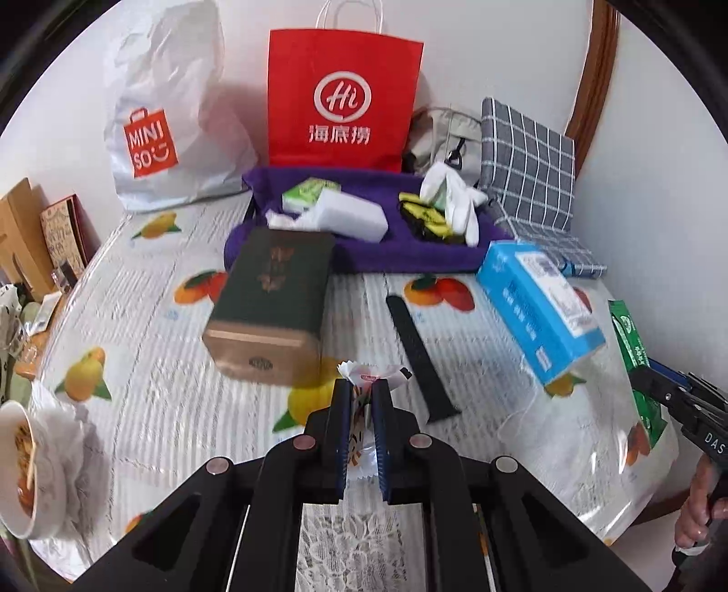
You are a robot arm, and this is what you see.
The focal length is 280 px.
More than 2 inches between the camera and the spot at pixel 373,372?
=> yes
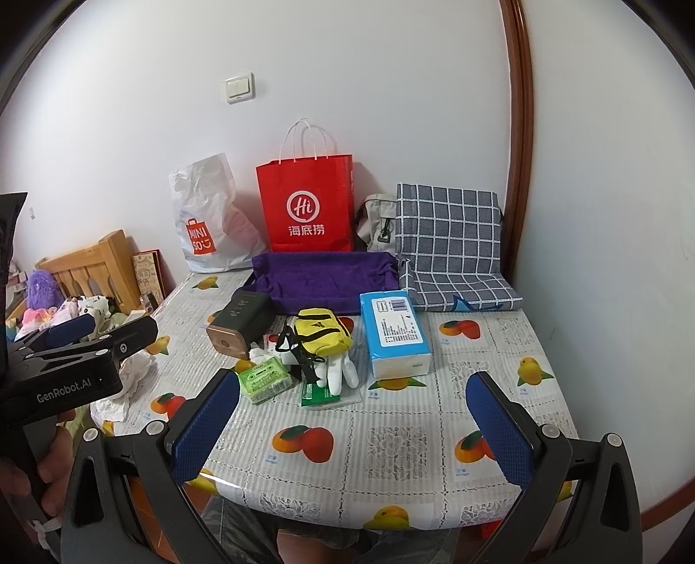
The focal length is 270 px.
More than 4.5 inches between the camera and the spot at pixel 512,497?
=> yes
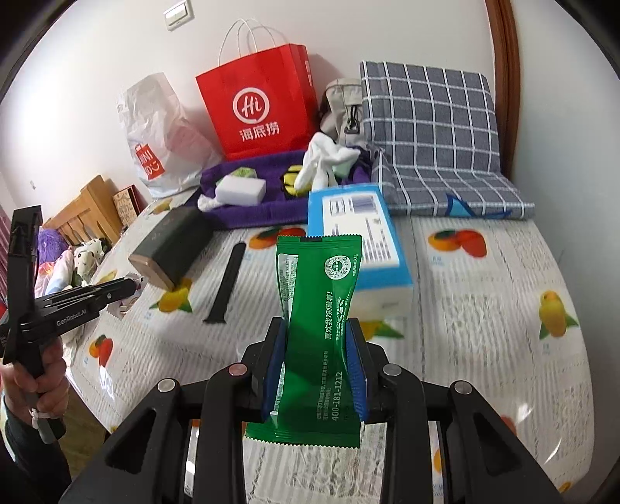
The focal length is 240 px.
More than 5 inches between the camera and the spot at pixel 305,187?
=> yes
